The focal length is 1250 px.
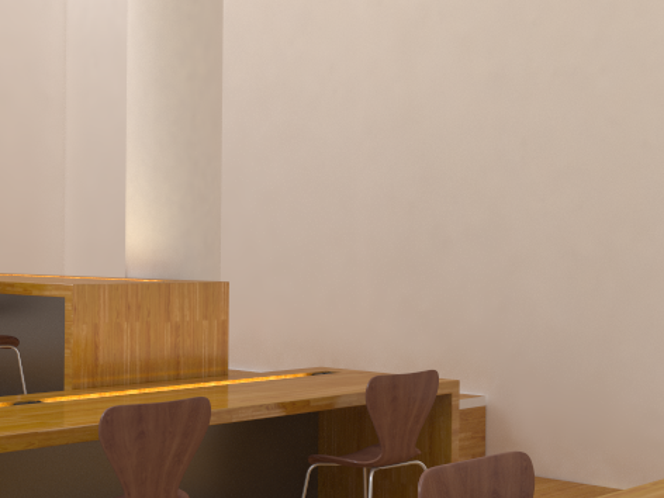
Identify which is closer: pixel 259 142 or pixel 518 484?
pixel 518 484

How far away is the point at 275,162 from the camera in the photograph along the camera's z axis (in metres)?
7.45

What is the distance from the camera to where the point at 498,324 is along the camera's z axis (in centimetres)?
633

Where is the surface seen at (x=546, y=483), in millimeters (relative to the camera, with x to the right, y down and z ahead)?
(1037, 1131, 5978)

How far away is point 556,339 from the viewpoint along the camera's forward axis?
20.0 feet

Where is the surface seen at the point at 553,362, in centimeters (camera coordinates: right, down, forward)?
(109, 56, 611)

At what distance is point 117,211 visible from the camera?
27.8 feet

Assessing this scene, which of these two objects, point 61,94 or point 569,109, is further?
point 61,94

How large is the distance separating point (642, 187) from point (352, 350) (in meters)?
2.01

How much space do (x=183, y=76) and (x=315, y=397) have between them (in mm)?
1815

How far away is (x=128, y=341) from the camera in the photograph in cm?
472

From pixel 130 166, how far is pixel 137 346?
1122 millimetres

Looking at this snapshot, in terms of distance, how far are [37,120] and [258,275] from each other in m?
2.23

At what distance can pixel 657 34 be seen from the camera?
574cm

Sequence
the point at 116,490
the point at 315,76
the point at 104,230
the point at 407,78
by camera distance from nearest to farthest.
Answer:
1. the point at 116,490
2. the point at 407,78
3. the point at 315,76
4. the point at 104,230

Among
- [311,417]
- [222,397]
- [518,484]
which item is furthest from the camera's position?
[311,417]

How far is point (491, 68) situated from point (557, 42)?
1.34 ft

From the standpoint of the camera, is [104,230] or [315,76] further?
[104,230]

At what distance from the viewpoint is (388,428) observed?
428 cm

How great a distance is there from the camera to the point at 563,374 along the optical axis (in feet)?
19.9

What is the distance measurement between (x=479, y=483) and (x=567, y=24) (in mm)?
3951

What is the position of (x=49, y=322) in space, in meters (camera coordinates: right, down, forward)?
(-1.32, 0.35, 5.88)

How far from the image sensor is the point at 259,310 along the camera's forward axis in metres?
7.53
